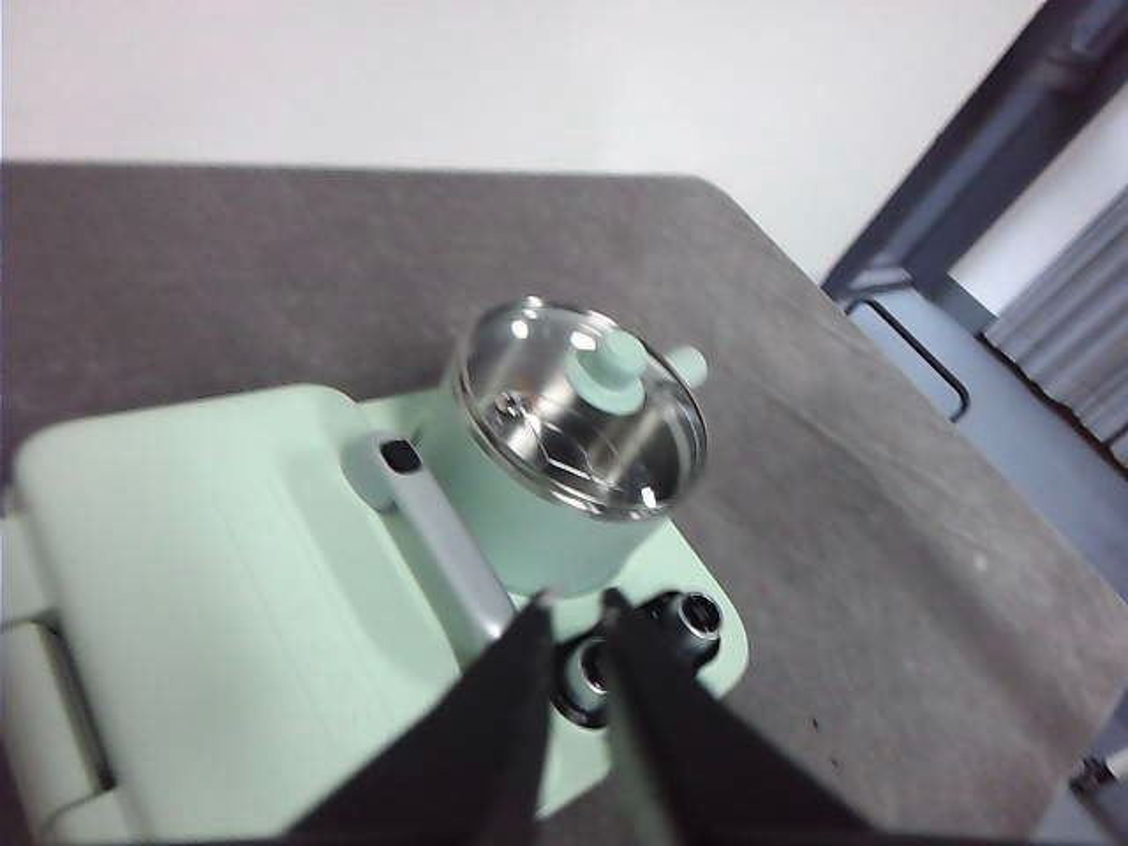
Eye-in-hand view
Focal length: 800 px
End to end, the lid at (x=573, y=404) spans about 155 mm.
